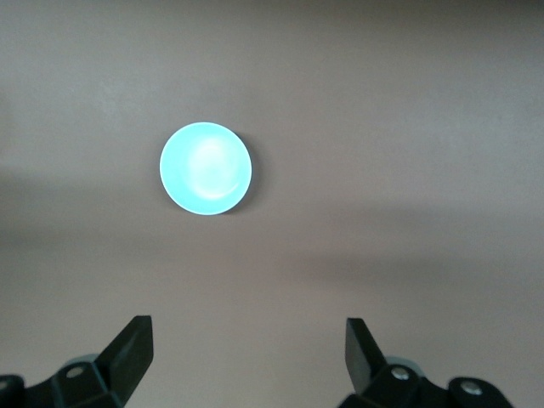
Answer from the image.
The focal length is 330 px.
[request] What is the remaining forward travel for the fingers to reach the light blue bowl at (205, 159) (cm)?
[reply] That'd be 31 centimeters.
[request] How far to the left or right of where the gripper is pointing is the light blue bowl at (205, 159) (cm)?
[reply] 8 centimeters left.
